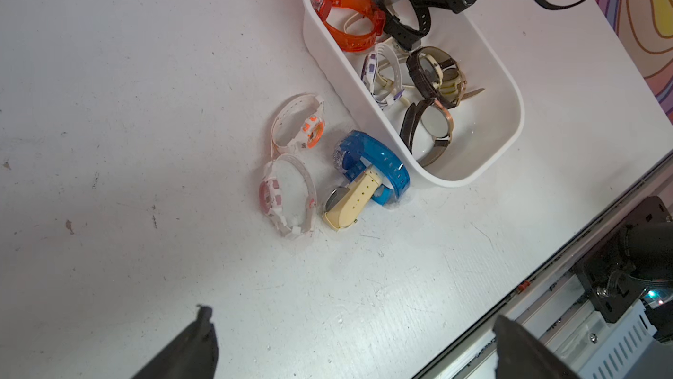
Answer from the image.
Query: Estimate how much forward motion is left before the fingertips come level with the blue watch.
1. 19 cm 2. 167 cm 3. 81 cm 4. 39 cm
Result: 1. 19 cm
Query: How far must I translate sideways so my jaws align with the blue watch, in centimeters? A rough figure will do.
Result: right by 1 cm
